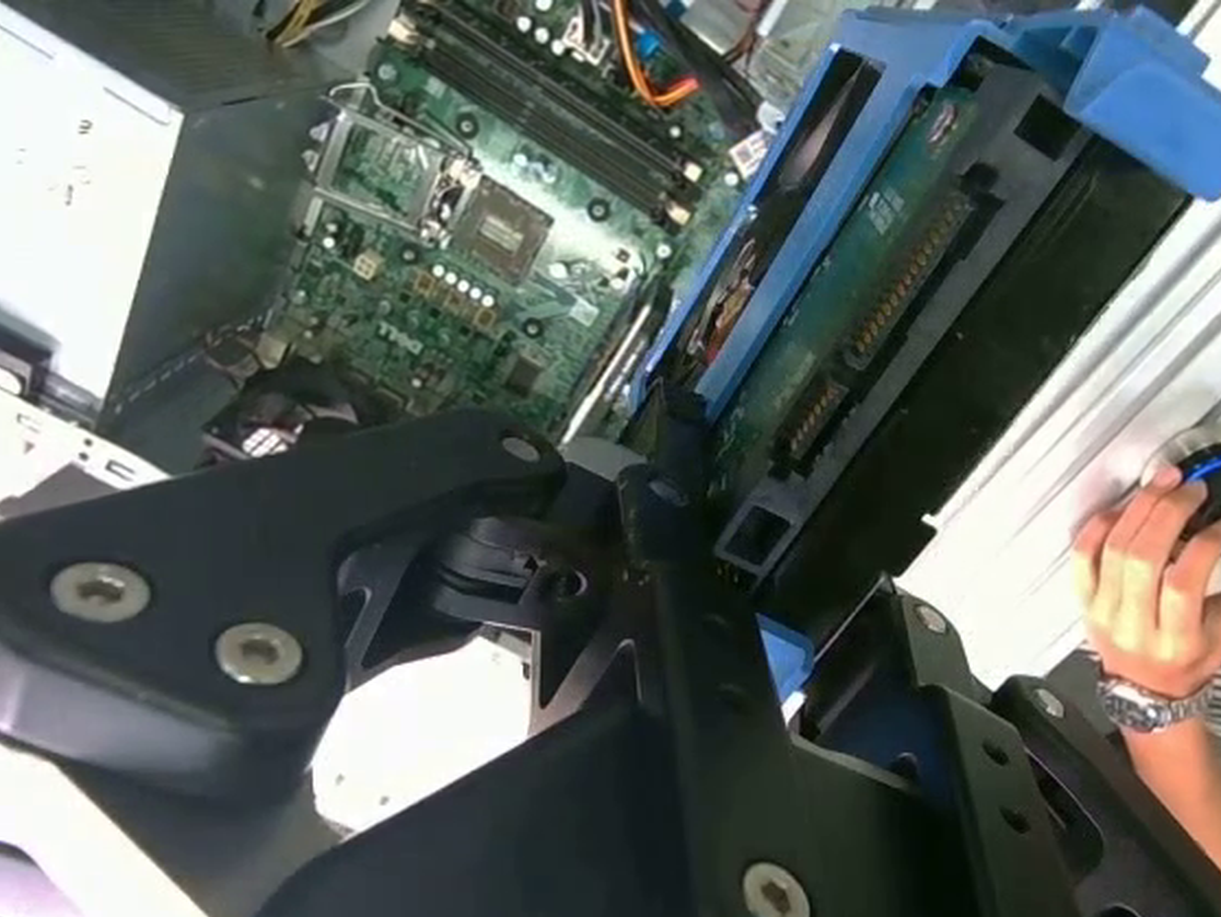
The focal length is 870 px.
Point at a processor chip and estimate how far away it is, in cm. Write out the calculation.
Pixel: (502, 230)
Edge pixels: (467, 213), (539, 251)
Size in pixels = sqrt((539 - 467)**2 + (251 - 213)**2) = 81 px
True size ~ 4.1 cm
Distance = focal length * true size / size in pixels = 870 * 4.1 / 81 = 44.0 cm
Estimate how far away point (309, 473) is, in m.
0.090
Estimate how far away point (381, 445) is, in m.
0.100
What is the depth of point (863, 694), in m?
0.123
